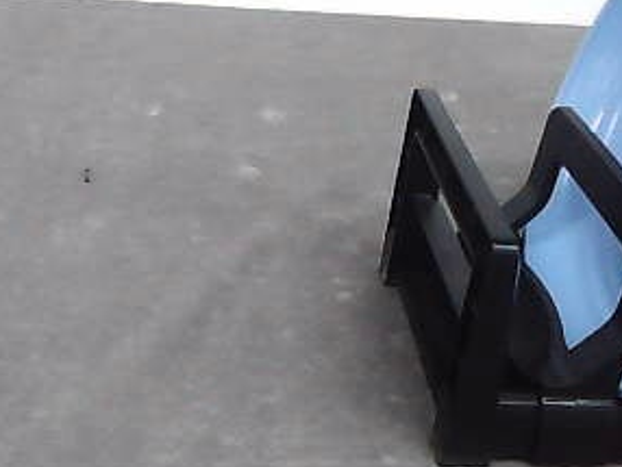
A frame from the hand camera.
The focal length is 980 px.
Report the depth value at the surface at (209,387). It's about 0.332 m away.
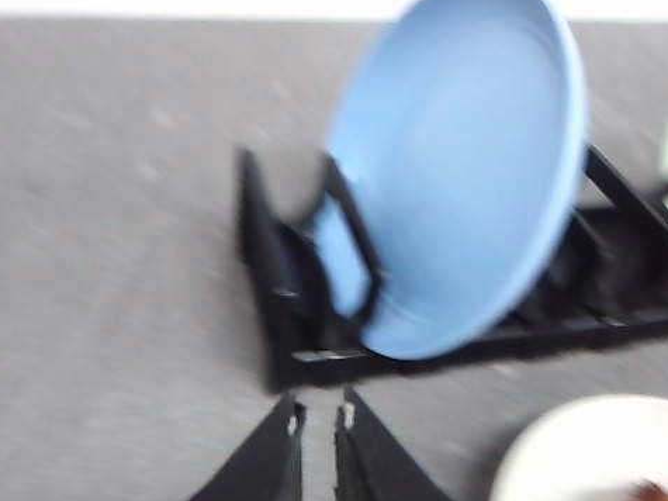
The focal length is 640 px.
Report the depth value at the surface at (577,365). It's about 0.391 m away.
